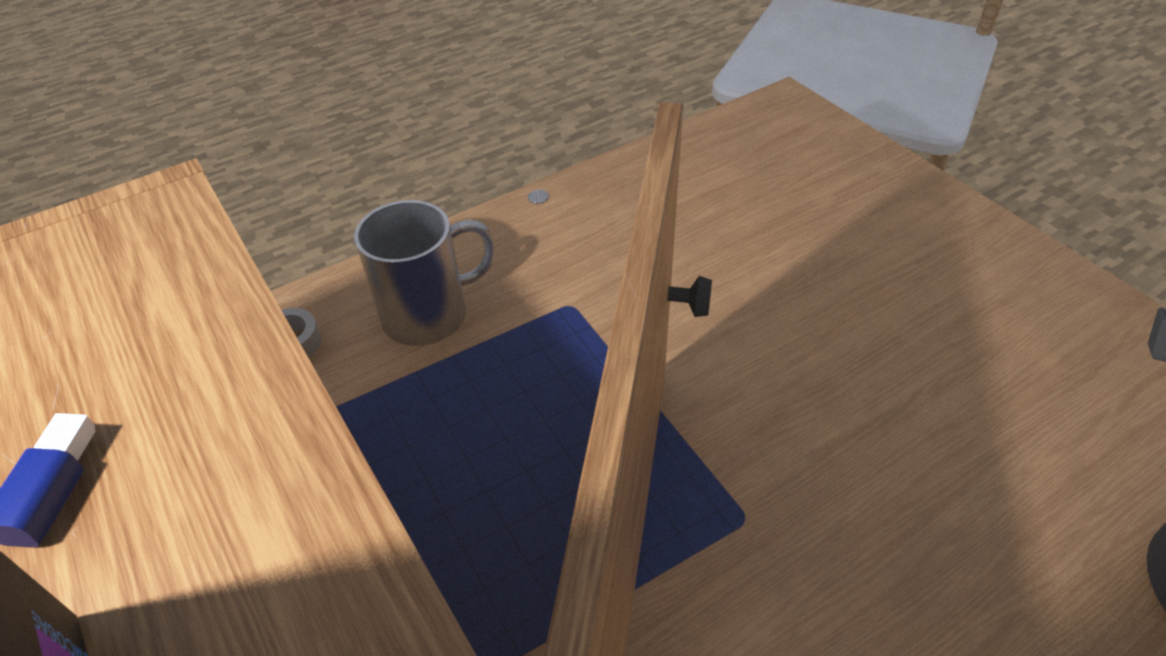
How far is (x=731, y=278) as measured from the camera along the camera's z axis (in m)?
0.730

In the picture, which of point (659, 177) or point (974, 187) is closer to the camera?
point (659, 177)

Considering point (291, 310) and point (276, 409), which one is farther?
point (291, 310)

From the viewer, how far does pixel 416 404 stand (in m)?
0.643

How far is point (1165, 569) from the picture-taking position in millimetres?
508

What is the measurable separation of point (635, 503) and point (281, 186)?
6.103 ft

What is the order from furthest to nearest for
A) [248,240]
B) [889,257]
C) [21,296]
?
1. [248,240]
2. [889,257]
3. [21,296]

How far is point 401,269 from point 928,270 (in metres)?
0.462

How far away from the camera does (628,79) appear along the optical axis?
2.343 metres

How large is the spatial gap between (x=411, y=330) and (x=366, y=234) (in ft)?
0.282

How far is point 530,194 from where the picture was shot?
0.818 metres

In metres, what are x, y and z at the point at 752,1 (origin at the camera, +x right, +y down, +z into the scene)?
(0.554, -1.069, 2.648)

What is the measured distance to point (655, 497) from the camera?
57.9 cm

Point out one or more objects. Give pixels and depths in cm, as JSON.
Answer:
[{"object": "plug", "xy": [42, 480], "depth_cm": 28.6}]

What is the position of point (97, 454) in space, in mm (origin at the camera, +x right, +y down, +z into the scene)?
(-187, 49, 312)

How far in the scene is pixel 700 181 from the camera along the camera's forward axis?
0.828 meters

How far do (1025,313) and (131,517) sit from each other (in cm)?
67.6

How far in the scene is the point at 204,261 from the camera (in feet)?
1.265
